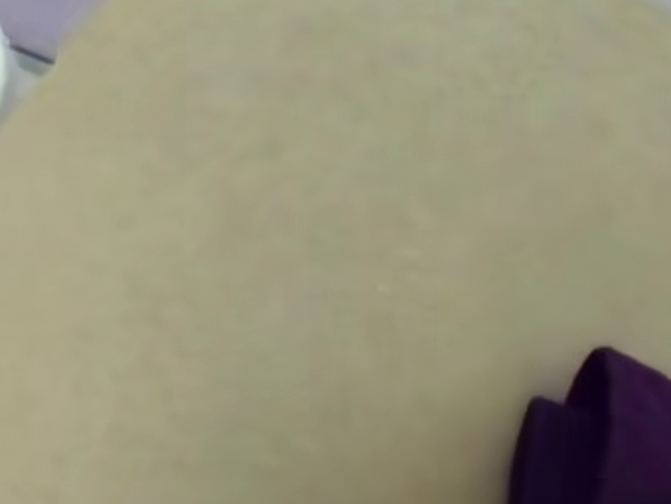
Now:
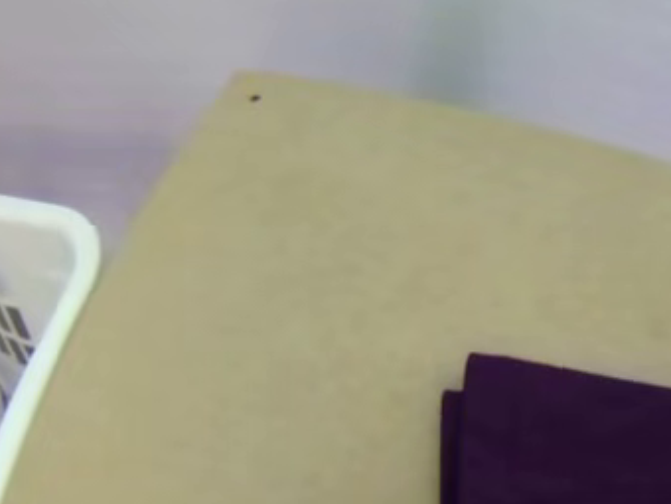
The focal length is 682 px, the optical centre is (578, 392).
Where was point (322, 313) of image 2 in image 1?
[319, 290]
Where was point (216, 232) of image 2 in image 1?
[173, 96]
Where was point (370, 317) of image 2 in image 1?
[400, 315]
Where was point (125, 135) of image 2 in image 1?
out of view
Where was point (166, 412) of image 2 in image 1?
[31, 430]
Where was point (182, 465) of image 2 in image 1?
out of view
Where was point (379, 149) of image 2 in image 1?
[477, 8]
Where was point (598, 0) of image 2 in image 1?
out of view
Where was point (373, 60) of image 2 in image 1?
out of view
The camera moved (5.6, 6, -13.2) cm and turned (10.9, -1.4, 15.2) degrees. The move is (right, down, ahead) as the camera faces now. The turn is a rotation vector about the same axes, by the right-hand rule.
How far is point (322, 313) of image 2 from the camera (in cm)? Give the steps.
Match in image 1: (319, 290)
Lens distortion: too large to triangulate
Depth: about 30.2 cm
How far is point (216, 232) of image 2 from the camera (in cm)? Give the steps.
Match in image 1: (173, 96)
Lens distortion: too large to triangulate
Depth: about 30.7 cm
